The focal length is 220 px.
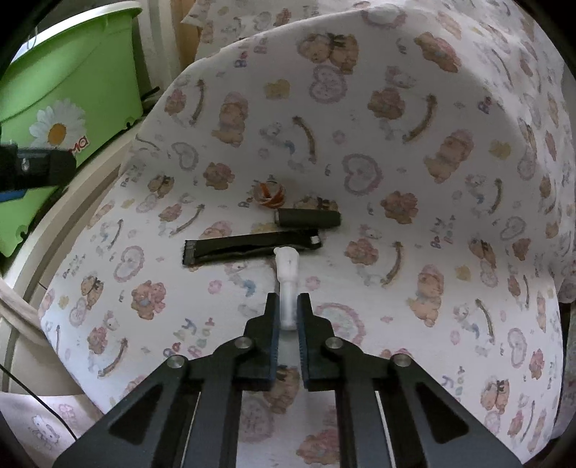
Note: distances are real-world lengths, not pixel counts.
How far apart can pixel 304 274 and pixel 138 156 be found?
0.741 ft

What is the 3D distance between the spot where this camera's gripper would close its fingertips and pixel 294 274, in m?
0.02

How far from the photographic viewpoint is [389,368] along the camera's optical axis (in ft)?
0.21

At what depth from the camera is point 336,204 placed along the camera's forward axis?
0.590 feet

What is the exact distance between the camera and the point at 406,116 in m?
0.11

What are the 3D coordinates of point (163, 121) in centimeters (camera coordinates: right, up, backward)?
(-11.3, 11.0, -15.6)

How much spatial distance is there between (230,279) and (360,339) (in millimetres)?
91

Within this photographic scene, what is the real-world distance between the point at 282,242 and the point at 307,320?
70 millimetres

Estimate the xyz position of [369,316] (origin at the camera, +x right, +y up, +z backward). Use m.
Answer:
(0.050, -0.046, -0.124)

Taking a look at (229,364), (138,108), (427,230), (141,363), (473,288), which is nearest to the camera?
(229,364)

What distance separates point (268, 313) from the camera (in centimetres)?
10.0

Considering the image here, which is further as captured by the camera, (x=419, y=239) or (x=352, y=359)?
(x=419, y=239)

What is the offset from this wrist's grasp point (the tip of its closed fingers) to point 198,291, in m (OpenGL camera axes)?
(-0.060, 0.004, -0.008)

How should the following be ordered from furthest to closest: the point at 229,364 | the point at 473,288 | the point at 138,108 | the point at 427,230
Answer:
the point at 138,108
the point at 427,230
the point at 473,288
the point at 229,364

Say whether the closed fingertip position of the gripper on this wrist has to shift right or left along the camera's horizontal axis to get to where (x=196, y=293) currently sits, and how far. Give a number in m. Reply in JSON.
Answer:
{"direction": "left", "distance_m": 0.062}

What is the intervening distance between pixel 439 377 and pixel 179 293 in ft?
0.59

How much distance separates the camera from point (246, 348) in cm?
7.4

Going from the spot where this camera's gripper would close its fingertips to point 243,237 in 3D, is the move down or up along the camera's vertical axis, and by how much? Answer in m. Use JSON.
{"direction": "up", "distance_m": 0.040}

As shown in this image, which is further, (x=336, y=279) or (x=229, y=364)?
(x=336, y=279)

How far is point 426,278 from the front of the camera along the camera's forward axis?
0.14 meters

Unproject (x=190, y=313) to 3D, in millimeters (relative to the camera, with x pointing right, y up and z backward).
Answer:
(-62, -45, -128)

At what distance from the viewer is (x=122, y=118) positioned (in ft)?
0.90

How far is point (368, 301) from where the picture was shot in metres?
0.13

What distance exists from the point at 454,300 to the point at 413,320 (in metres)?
0.04

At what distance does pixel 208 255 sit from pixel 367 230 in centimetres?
12.1

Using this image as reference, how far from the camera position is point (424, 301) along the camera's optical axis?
0.13m
